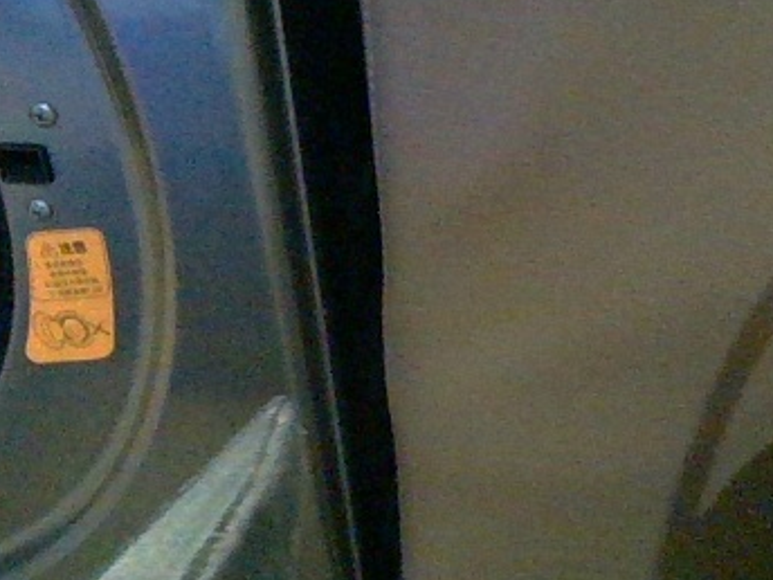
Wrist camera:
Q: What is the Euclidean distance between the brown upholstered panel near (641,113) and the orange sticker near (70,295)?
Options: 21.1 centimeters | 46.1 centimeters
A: 21.1 centimeters
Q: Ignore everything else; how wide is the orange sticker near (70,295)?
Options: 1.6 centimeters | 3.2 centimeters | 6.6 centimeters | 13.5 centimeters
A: 3.2 centimeters
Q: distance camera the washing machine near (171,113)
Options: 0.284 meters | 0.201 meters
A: 0.284 meters
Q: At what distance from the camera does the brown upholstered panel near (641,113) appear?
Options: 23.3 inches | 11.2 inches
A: 11.2 inches
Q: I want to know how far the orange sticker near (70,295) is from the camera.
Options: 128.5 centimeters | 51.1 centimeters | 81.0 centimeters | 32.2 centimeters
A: 32.2 centimeters
